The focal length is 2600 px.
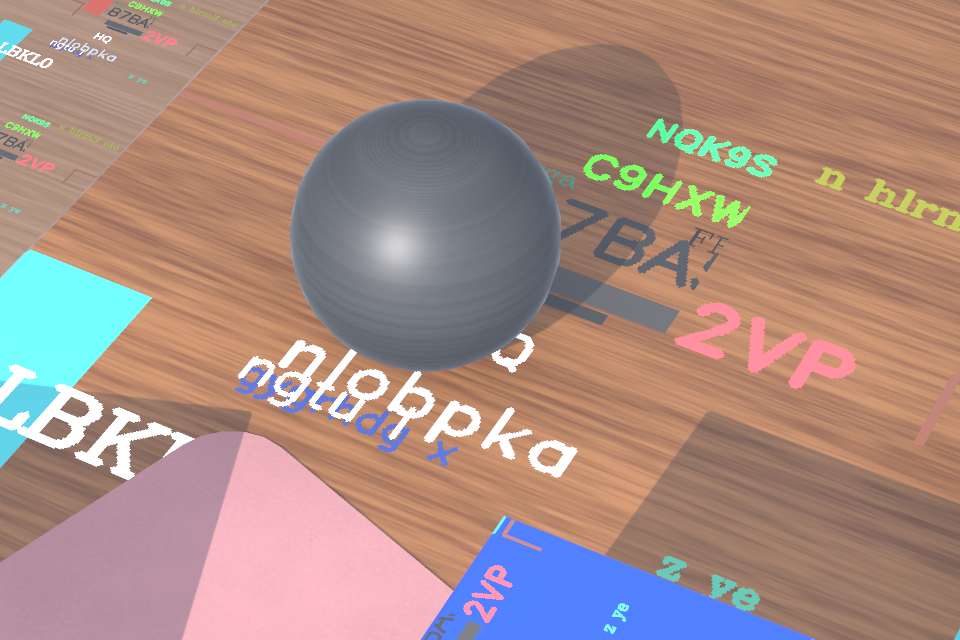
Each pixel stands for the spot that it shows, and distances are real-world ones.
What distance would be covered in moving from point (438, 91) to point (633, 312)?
8.6 cm

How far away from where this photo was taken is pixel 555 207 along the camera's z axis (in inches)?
21.13

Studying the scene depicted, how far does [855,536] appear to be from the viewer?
52.4 cm

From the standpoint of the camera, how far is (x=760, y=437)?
0.54 meters

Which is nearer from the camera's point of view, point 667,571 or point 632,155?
point 667,571

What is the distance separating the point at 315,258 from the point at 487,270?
3.6cm

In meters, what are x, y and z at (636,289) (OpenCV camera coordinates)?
(0.035, -0.007, 0.574)

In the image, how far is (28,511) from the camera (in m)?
0.53

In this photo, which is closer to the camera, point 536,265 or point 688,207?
point 536,265

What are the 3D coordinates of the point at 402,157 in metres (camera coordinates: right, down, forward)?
(-0.015, -0.032, 0.519)

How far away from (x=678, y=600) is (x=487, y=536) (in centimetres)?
8.8

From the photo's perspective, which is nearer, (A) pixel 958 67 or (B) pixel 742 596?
(B) pixel 742 596

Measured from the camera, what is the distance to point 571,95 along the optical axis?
0.62m

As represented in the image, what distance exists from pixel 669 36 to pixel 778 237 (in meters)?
0.07

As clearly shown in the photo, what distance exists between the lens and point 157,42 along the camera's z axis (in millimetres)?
1991

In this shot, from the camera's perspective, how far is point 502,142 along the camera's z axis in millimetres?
529

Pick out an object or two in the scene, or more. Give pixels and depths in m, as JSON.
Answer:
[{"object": "ball", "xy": [425, 235], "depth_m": 0.515}]

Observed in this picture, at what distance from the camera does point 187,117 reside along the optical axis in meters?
0.61
